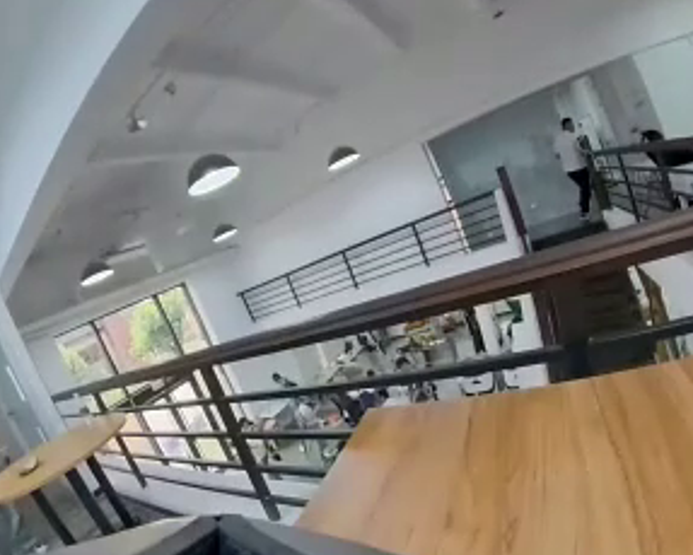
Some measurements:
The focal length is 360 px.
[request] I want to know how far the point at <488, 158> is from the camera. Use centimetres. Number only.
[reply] 584.8
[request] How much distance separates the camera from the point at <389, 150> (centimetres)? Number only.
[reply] 624.8
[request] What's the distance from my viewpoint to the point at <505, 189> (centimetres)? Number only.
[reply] 559.5
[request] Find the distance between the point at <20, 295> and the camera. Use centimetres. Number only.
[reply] 354.7
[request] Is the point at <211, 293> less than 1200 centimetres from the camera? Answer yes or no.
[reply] yes
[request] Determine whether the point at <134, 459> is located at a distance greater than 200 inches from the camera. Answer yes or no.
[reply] no
